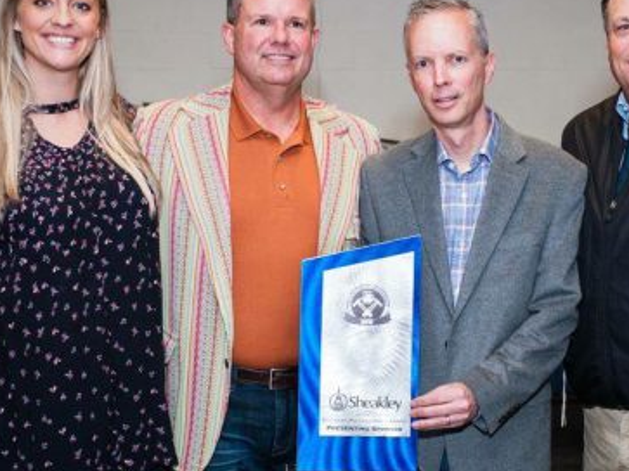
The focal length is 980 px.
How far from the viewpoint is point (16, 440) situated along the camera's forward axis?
1.79m

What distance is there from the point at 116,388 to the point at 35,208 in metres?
0.37

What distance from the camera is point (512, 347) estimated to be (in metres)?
1.83

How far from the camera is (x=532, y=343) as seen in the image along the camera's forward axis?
1.82 m

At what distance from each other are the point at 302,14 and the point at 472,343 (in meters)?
0.78

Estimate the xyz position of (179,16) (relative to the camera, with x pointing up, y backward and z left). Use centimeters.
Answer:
(126, -569, 78)

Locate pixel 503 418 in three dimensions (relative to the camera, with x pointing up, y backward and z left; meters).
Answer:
(-0.34, -1.82, -0.35)

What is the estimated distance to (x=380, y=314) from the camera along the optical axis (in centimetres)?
179

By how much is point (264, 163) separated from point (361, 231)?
0.83 ft

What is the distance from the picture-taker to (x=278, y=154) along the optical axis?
2106 millimetres

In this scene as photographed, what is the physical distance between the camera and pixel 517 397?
5.95 ft

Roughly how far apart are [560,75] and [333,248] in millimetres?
3999

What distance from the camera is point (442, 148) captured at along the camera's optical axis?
6.44 ft

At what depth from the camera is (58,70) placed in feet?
6.30

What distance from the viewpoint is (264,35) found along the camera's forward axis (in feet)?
6.70

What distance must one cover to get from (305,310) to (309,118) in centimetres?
55

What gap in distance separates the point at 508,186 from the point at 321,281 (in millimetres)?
403

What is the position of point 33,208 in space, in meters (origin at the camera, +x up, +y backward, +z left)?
(0.05, -1.78, 0.50)
